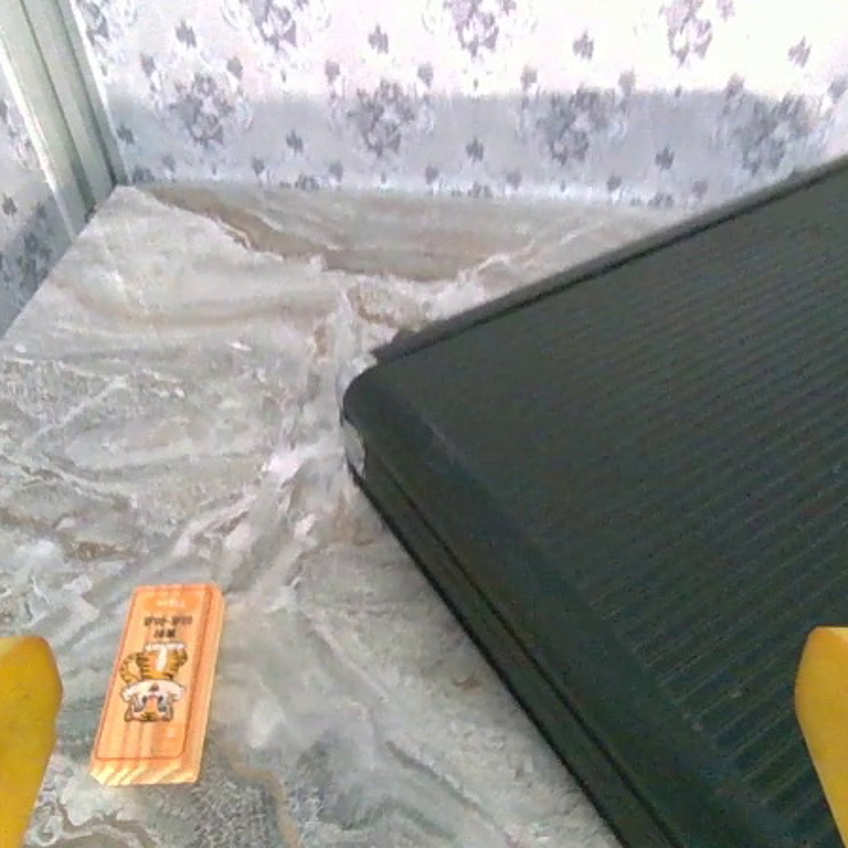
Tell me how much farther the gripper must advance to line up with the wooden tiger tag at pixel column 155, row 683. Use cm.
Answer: about 10.0 cm
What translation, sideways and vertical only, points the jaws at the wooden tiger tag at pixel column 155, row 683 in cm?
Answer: left by 8.3 cm, down by 10.9 cm
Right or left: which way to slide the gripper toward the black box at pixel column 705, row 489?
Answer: right
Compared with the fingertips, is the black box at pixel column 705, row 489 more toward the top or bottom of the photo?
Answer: top
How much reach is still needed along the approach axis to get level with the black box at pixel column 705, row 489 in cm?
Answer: about 11.2 cm
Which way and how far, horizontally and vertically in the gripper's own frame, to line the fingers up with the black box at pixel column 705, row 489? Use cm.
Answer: right by 8.2 cm, down by 4.3 cm
